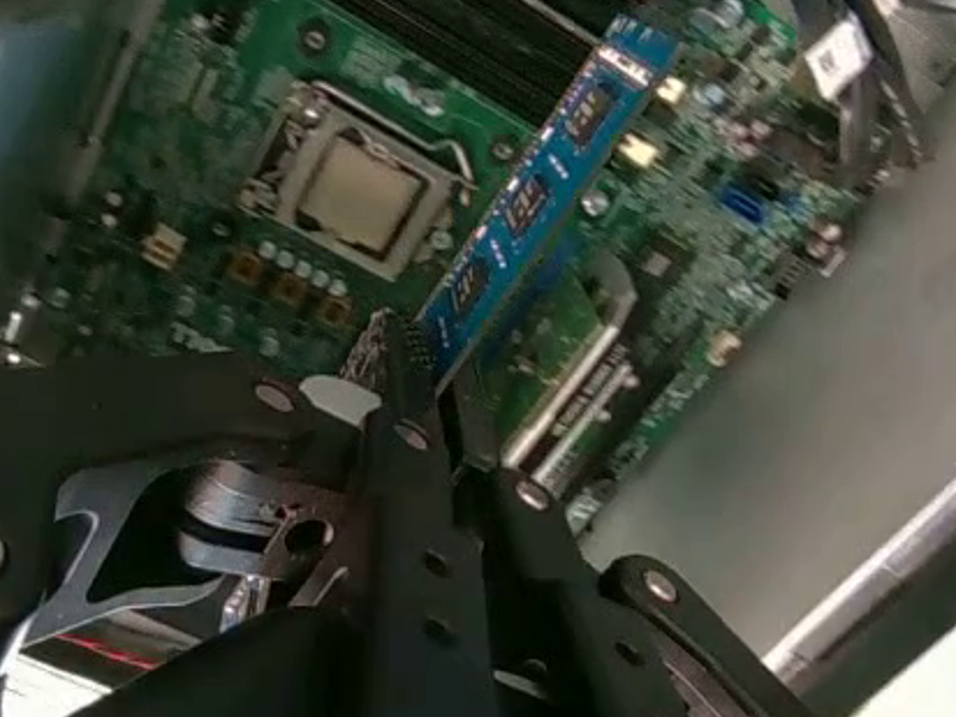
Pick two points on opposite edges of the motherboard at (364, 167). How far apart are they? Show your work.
Physical size ~ 25.2 cm
Opposite edges: (118, 97), (790, 290)
Apparent size = sqrt((790 - 118)**2 + (290 - 97)**2) = 699 px
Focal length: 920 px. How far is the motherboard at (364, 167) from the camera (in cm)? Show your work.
Depth = focal length * physical size / apparent size = 920 * 25.2 / 699 = 33.2 cm
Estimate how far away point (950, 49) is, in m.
0.301
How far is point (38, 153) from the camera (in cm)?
27.8
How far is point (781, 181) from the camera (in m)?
0.322
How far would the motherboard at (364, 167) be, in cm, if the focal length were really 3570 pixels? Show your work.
Depth = focal length * physical size / apparent size = 3570 * 25.2 / 699 = 128.7 cm
